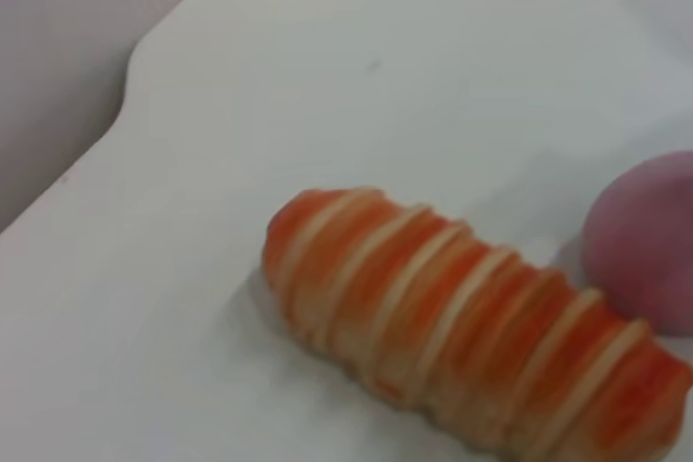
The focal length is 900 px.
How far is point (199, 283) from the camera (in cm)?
33.1
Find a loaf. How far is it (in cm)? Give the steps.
Position in the image: (477, 357)
Endpoints: (268, 228), (673, 443)
Span in pixels = √((673 − 268)² + (443 − 228)²) = 459 px
True span ≈ 14.4 cm
Depth = focal length × true span ÷ span in pixels = 900 × 14.4 ÷ 459 = 28.2 cm
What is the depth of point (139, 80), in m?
0.394
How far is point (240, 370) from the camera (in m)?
0.309
